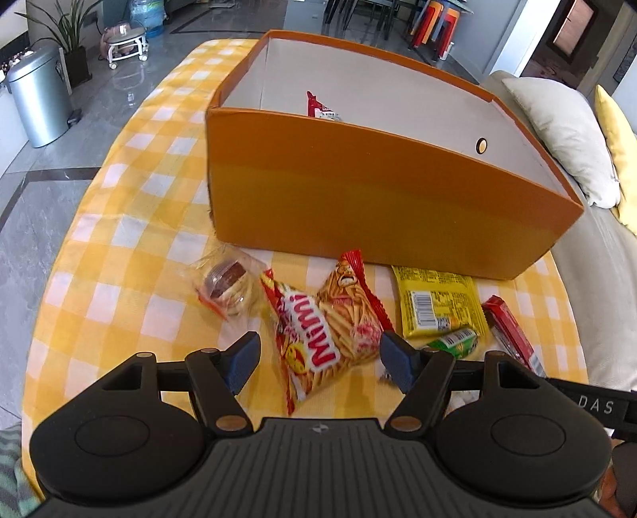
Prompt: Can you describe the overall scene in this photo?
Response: A black two-fingered gripper is held over a table with a yellow and white checked cloth. Several packaged snacks lie on the cloth in front of an open orange-brown box with a white interior. Behind the table are a shiny grey floor, a bin and a potted plant, with cushions on a seat to the right.

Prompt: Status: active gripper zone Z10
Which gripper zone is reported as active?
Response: The active gripper zone is Z10.

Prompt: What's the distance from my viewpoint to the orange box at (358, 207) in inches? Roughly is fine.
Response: Close to 7 inches.

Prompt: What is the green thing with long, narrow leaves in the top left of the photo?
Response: A potted plant

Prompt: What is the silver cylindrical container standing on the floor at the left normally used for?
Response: It is normally used for holding rubbish.

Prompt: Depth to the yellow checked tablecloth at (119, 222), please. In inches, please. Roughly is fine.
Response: The yellow checked tablecloth at (119, 222) sits about 8 inches away.

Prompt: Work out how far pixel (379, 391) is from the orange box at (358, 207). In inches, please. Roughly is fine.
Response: ~5 inches

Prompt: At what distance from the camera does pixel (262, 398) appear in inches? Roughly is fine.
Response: I'd say 7 inches.

